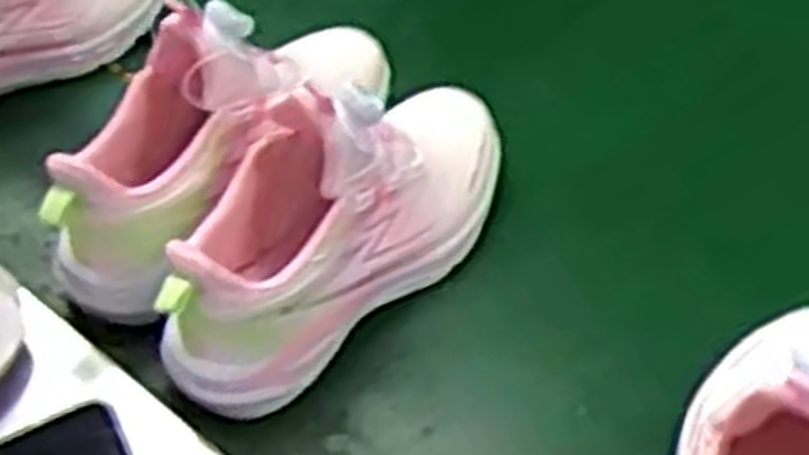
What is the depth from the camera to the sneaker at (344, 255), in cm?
70.6
